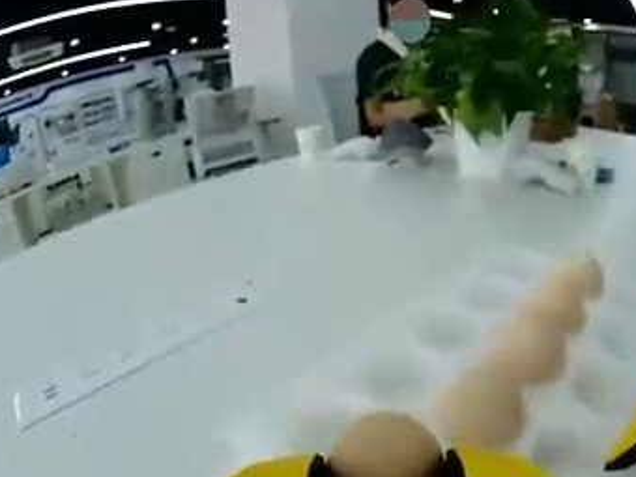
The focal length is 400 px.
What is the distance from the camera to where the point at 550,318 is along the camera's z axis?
0.666 feet

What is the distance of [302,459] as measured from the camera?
97 millimetres

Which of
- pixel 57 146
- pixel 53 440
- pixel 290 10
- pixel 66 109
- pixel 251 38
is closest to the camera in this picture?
pixel 53 440

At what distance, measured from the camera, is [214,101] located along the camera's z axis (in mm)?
2621

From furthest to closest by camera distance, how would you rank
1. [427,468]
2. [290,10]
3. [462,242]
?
1. [290,10]
2. [462,242]
3. [427,468]

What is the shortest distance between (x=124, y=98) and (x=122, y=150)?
13.494 feet

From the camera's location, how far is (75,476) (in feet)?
0.602

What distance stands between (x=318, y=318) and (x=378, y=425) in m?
0.221

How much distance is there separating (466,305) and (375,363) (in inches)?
3.27

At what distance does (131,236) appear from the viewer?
0.607 m

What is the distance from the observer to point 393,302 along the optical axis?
32.7 centimetres

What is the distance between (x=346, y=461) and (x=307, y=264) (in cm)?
32.7

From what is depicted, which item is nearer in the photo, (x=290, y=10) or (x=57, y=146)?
(x=57, y=146)

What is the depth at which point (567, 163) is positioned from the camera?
0.578 metres

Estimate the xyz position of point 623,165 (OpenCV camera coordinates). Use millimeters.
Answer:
(691, -185, 705)

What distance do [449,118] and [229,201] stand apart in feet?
1.364

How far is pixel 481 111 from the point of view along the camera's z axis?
543mm

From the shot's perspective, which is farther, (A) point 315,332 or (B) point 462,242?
(B) point 462,242

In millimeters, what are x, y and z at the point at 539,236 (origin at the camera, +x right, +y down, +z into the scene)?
(254, -5, 409)

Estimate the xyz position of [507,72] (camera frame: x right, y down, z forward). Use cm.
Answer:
(26.4, -24.7, 49.1)

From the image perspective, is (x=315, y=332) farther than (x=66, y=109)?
No

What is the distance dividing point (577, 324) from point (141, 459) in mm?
283

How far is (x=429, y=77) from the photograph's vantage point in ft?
2.017
